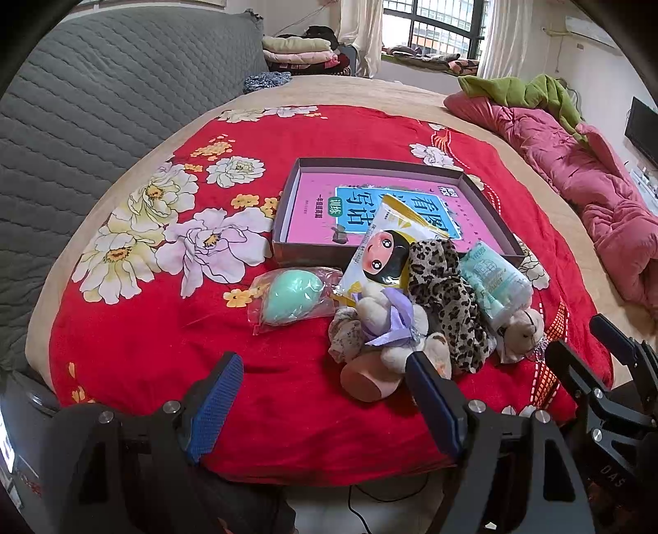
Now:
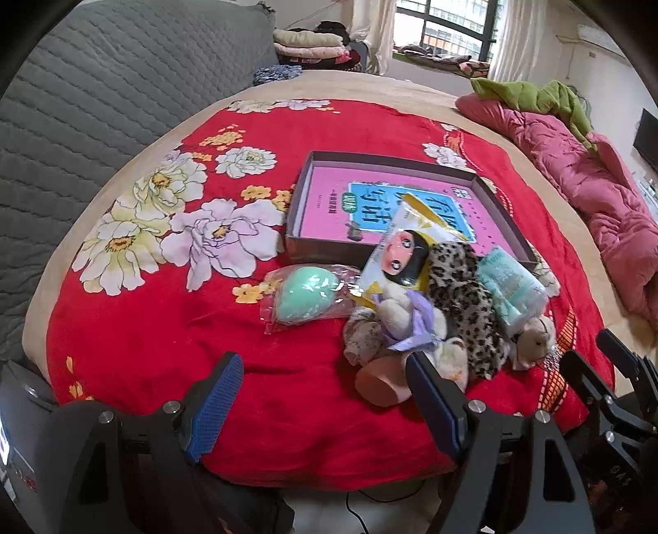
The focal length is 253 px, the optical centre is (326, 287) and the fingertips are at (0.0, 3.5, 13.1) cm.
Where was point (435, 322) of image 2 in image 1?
[415, 318]
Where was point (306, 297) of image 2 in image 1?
[290, 299]
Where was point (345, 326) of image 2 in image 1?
[330, 326]
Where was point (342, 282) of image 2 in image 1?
[325, 284]
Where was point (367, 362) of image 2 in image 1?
[351, 359]
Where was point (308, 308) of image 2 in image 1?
[293, 309]
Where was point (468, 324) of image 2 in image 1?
[449, 319]
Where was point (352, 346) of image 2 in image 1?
[336, 344]
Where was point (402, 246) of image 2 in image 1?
[382, 246]
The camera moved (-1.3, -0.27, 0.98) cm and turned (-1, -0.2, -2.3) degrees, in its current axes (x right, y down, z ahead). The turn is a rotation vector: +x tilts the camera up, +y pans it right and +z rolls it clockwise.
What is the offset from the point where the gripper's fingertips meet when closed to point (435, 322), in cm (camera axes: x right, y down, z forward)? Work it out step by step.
In image 1: (415, 318)
Lens distortion: too large to triangulate
Depth by eye: about 18.0 cm
Right of the camera: about 8.3 cm
Down from the camera: about 2.7 cm
From the fingertips = (right, down, depth) - fingertips = (8.3, 2.7, 18.0) - (0.0, 3.5, 13.1) = (8.3, -0.8, 4.9) cm
Between the fingers? no
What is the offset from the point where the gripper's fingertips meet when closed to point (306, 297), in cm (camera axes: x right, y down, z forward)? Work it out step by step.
In image 1: (290, 299)
Lens distortion: too large to triangulate
Depth by eye: about 19.4 cm
Right of the camera = (x - centre x) * depth / focal length = (306 - 326) * 19.4 / 253 = -1.5 cm
Down from the camera = (y - centre y) * depth / focal length = (297 - 287) * 19.4 / 253 = 0.8 cm
From the fingertips = (right, down, depth) - fingertips = (-1.5, 0.8, 19.4) - (0.0, 3.5, 13.1) = (-1.5, -2.7, 6.3) cm
Between the fingers? no
